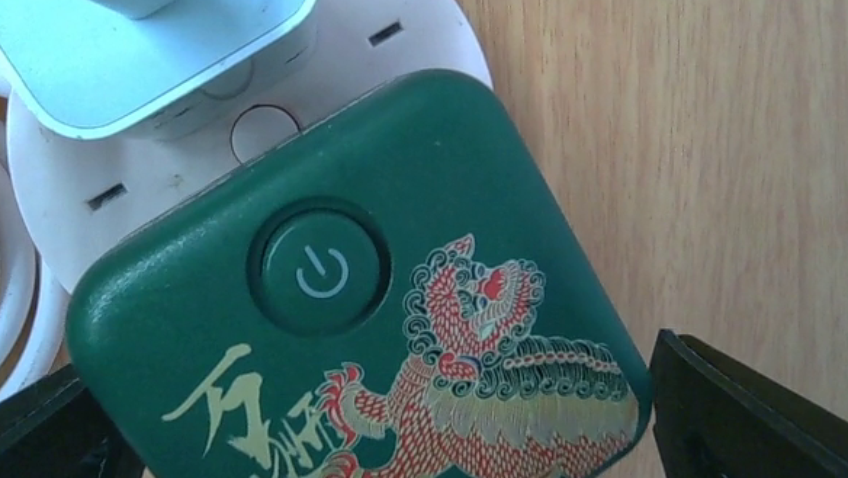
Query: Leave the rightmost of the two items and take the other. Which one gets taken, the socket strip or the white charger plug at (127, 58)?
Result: the white charger plug
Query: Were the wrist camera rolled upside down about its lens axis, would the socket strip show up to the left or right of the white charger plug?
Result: left
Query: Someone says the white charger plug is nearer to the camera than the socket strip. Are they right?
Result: yes
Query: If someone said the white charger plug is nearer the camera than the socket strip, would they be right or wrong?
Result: right
